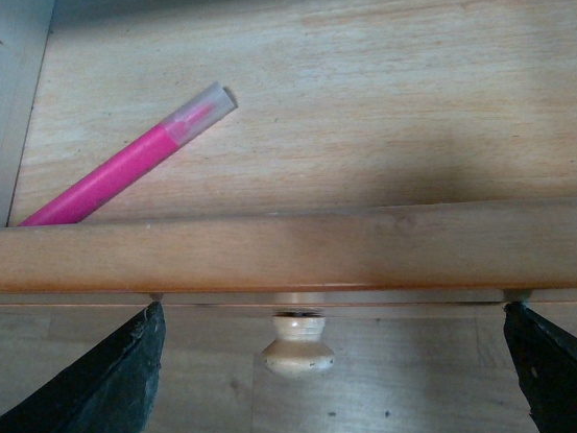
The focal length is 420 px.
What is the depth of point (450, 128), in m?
0.180
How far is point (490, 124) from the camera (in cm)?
17.7
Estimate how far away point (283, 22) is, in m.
0.215
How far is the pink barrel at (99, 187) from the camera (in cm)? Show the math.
Real span ~ 1.7 cm
Edge pixels: (89, 173), (109, 200)
Span in pixels = sqrt((109 - 89)**2 + (200 - 173)**2) = 34 px
Depth = focal length * real span / span in pixels = 420 * 1.7 / 34 = 21.0 cm
